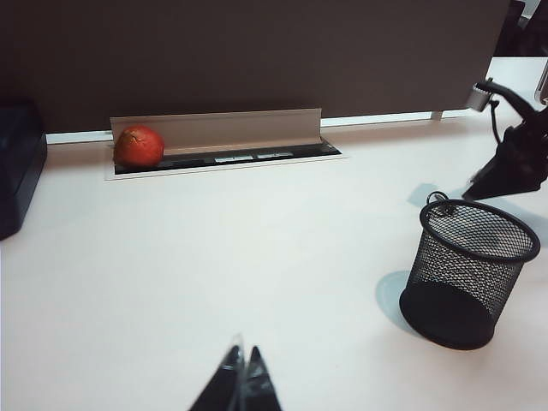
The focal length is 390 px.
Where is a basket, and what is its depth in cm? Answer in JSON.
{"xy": [470, 261], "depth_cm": 28.4}
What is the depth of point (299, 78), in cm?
72.0
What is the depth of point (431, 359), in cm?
31.6
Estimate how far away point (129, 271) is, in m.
0.39
